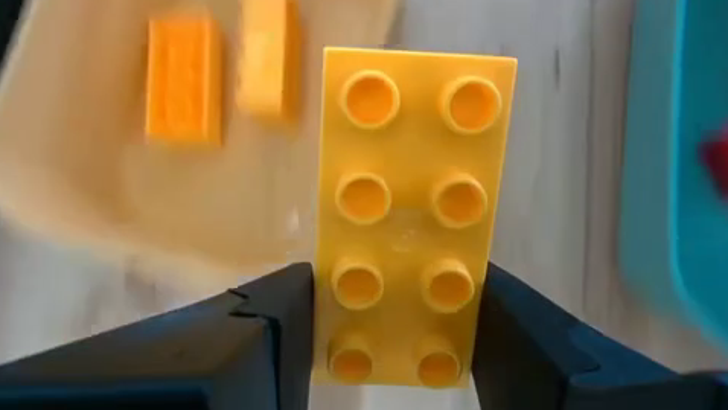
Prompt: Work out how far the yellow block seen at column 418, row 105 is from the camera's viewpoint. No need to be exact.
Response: About 3 inches.

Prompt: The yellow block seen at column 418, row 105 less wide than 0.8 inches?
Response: No.

